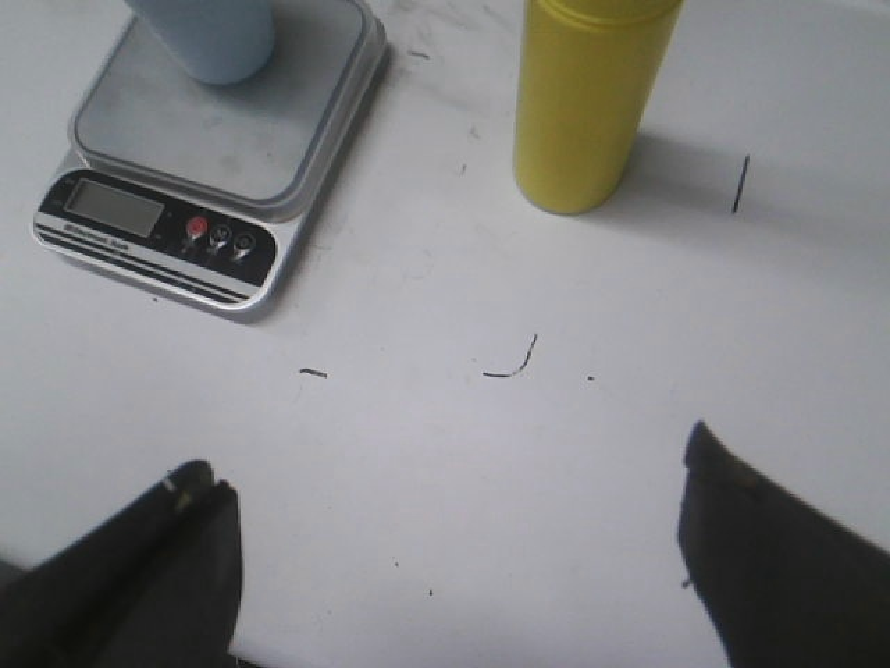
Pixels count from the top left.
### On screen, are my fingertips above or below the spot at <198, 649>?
above

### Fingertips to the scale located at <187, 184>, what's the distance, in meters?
0.308 m

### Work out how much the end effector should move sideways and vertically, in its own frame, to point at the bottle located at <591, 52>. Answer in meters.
right: 0.054 m, then up: 0.074 m

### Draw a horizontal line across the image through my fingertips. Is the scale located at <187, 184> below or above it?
above

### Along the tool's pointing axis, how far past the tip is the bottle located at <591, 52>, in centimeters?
18.9 cm

